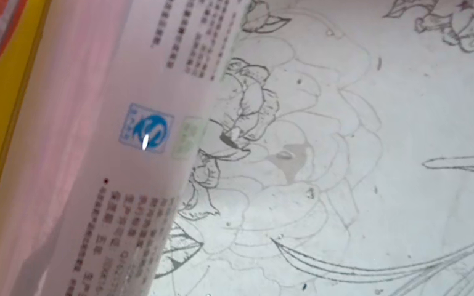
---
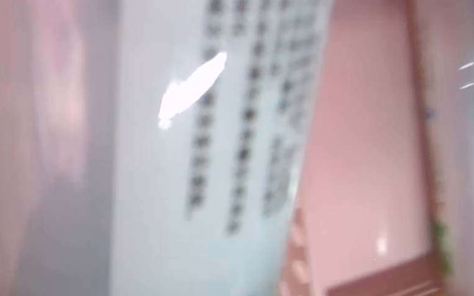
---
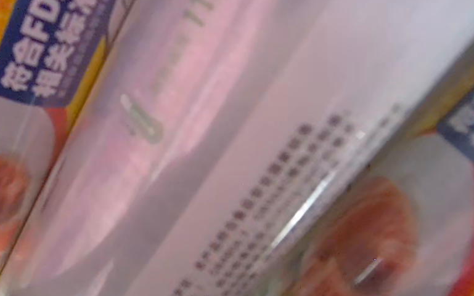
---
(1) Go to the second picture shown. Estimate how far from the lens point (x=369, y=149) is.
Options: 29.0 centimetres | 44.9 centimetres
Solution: 29.0 centimetres
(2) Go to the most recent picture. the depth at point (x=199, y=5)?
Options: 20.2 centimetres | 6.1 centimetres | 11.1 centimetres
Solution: 6.1 centimetres
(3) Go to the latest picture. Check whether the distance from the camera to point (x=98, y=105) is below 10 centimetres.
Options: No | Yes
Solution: Yes
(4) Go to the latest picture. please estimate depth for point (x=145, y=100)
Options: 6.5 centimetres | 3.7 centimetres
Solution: 6.5 centimetres
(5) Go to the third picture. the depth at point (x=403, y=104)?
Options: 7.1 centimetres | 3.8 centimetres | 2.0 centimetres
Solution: 7.1 centimetres
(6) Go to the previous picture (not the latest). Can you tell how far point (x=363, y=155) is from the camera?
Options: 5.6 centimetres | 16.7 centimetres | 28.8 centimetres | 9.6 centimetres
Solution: 28.8 centimetres
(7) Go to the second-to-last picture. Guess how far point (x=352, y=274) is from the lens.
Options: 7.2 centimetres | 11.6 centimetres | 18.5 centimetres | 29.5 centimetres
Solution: 29.5 centimetres
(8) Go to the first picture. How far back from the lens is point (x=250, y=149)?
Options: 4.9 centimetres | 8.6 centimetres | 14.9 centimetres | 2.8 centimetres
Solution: 14.9 centimetres
